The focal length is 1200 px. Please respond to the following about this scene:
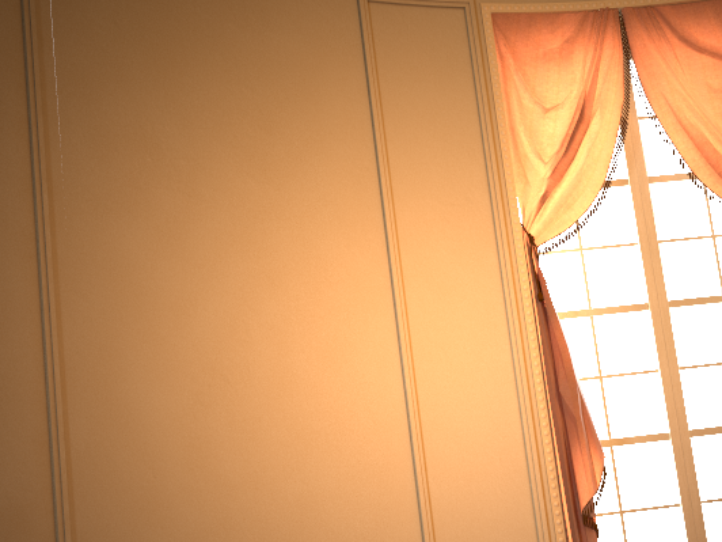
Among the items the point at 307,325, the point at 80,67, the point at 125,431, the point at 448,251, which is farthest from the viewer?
the point at 448,251

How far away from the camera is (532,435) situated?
5.16 meters

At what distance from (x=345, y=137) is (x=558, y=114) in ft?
3.49

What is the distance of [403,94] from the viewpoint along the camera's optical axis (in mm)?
5479

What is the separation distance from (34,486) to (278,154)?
1792mm

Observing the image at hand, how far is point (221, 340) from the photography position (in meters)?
4.71

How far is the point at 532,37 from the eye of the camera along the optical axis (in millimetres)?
5749

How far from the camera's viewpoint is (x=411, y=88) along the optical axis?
217 inches

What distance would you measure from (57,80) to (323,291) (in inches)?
51.8

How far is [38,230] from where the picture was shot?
4.28 meters

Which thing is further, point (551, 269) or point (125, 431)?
point (551, 269)

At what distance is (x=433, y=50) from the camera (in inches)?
220

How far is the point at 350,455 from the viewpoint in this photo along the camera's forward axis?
192 inches

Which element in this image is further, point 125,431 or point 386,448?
point 386,448

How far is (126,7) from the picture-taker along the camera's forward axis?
488cm

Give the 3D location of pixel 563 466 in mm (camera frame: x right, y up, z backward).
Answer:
(871, -839, -5088)

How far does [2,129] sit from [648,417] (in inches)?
120

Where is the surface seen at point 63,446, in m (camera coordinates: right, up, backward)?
(-1.00, -0.59, -4.10)

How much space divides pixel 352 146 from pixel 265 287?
0.81m

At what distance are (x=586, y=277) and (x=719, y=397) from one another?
2.75ft

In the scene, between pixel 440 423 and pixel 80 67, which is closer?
pixel 80 67

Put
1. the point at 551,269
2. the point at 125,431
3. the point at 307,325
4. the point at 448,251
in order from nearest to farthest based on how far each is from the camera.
the point at 125,431, the point at 307,325, the point at 448,251, the point at 551,269

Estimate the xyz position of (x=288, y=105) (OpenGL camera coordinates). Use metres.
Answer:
(-0.30, 0.70, -5.21)
